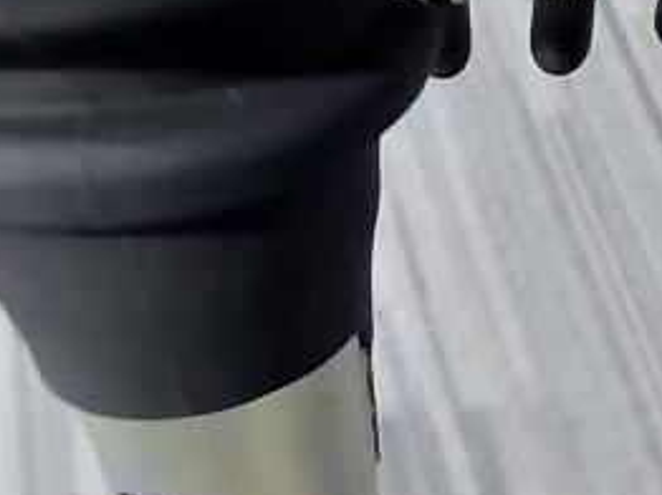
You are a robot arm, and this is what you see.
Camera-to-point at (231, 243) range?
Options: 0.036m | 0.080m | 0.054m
0.054m
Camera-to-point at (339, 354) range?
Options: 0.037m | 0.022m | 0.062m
0.062m
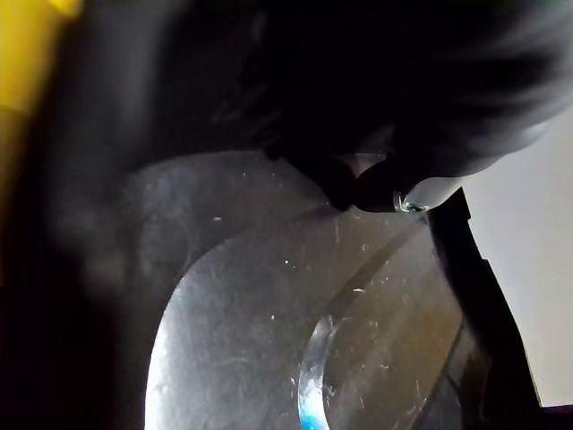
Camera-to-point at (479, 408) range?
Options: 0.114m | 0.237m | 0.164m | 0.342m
0.114m
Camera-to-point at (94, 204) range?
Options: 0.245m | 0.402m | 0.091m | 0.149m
0.091m
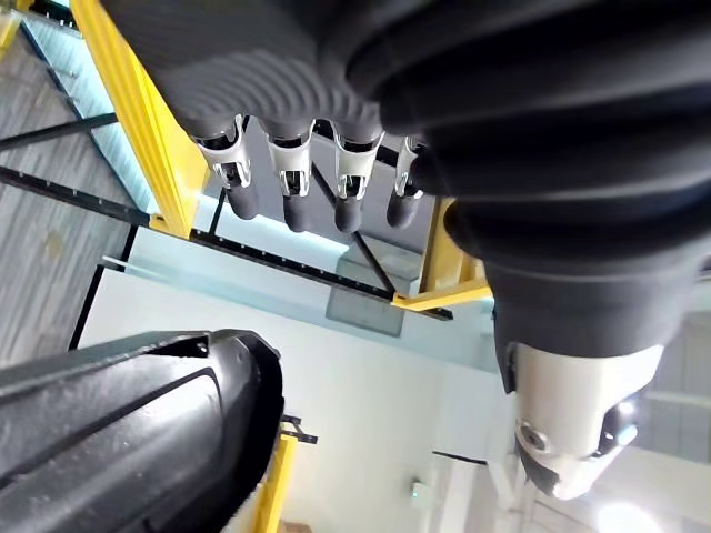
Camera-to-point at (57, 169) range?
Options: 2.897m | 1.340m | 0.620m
1.340m
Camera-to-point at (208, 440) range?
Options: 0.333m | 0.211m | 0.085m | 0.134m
0.211m
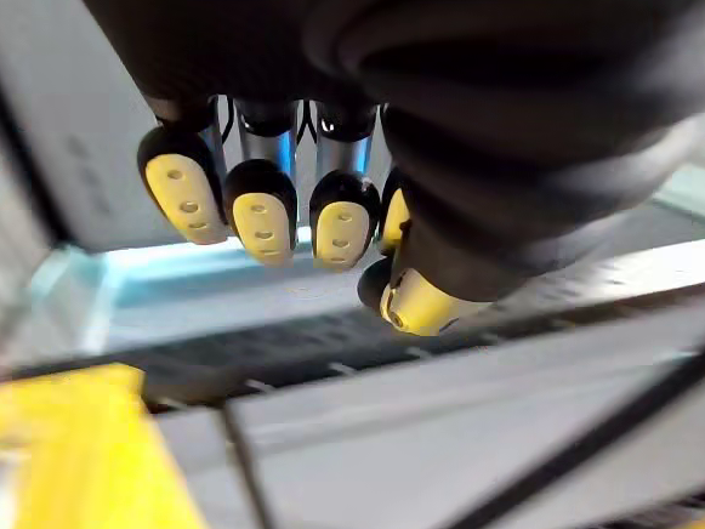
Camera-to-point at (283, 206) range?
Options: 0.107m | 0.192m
0.107m
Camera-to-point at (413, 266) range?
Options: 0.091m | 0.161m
0.091m
